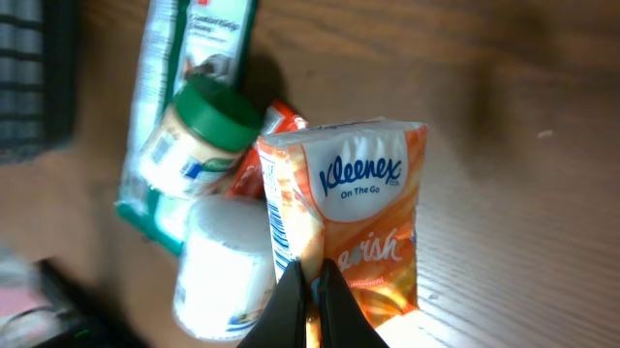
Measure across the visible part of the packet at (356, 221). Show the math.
True size ≈ 5.0 cm
Endpoints: (269, 217), (414, 225)
Size in pixels = sqrt((414 - 269)^2 + (225 - 217)^2) = 145 px
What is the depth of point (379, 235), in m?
0.102
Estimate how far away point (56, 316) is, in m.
0.458
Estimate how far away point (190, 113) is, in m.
0.219
